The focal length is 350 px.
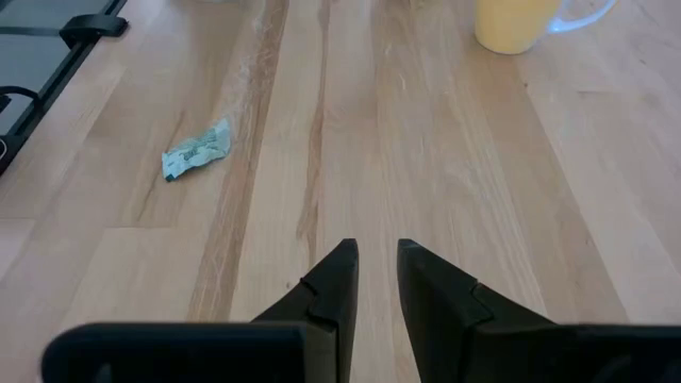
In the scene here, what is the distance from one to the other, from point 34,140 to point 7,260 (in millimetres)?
106

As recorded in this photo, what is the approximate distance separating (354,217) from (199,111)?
166 mm

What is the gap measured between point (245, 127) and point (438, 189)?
16.2 centimetres

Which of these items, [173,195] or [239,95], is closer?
[173,195]

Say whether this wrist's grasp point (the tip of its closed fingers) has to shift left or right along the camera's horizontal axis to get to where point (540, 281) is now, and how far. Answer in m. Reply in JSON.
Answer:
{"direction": "right", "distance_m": 0.113}

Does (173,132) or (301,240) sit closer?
(301,240)

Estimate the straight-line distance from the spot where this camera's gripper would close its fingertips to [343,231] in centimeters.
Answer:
12.2

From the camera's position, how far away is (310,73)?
323 millimetres

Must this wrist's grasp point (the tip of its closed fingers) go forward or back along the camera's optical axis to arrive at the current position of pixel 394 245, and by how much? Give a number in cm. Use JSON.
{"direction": "forward", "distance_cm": 11.7}

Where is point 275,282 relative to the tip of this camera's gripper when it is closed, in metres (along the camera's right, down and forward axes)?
(-0.052, 0.035, 0.101)

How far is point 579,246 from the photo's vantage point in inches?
8.98

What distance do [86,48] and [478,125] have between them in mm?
384

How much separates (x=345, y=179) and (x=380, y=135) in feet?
0.17

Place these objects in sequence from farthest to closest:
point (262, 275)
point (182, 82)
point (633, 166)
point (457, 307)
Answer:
point (182, 82)
point (633, 166)
point (262, 275)
point (457, 307)

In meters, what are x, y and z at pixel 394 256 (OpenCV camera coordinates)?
(0.033, 0.040, 0.221)

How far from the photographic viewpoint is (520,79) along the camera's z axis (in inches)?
12.84

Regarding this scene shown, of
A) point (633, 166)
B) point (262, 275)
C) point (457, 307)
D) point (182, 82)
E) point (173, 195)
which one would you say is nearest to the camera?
point (457, 307)

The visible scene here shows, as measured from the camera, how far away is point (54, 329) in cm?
19.2

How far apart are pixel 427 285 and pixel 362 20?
36.7 centimetres

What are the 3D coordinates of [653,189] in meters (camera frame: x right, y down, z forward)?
(0.234, -0.003, 0.256)

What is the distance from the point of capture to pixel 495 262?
0.725 feet

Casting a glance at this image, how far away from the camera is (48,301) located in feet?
0.66

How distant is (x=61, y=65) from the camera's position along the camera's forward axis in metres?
0.32

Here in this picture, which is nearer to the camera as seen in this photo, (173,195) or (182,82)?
(173,195)

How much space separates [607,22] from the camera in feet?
1.27

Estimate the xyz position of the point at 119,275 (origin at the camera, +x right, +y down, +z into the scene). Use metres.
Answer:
(-0.138, 0.050, 0.210)

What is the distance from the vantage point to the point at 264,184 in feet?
0.82
